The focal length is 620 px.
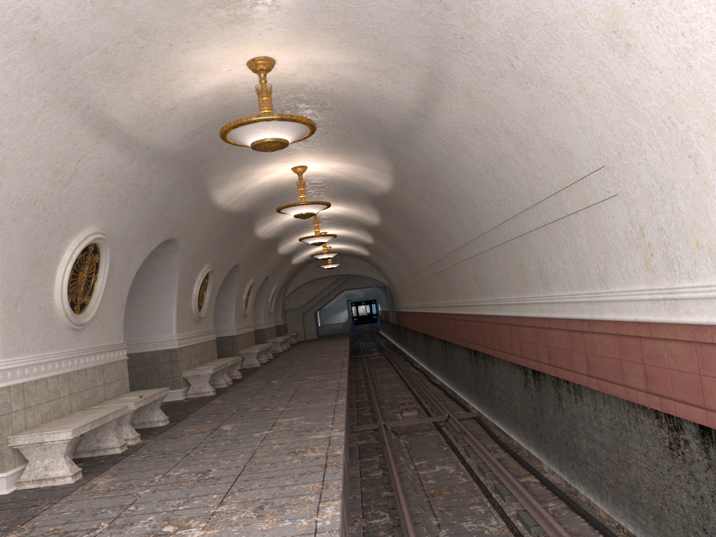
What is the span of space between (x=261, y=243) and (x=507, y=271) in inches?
395

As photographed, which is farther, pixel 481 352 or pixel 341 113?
pixel 481 352

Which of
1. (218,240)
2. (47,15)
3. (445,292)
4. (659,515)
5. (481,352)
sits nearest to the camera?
(47,15)

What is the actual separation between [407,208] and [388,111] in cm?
501

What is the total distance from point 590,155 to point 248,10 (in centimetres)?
314

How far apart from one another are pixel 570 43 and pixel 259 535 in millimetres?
3748

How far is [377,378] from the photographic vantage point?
21.3 m

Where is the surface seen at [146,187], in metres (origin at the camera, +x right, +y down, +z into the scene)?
(-2.79, -1.08, 8.19)

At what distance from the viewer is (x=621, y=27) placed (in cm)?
360

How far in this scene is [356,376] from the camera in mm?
21627

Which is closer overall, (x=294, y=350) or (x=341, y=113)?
(x=341, y=113)

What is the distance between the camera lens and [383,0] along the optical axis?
5.02 m

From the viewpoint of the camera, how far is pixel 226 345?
17766 millimetres

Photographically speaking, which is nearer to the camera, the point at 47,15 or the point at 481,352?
the point at 47,15

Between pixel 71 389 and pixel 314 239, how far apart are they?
9108mm

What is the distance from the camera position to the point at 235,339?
17775mm

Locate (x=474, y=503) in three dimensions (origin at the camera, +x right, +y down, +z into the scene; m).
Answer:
(1.39, 2.80, 7.39)

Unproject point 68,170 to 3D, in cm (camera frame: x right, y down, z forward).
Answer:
(-293, -99, 626)

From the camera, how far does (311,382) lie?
12124mm

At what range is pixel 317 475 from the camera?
16.8 feet

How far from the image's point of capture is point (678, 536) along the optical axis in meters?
4.82

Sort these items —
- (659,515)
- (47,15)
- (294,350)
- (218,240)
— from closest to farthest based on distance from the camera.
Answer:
(47,15), (659,515), (218,240), (294,350)

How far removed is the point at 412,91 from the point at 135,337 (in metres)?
7.73
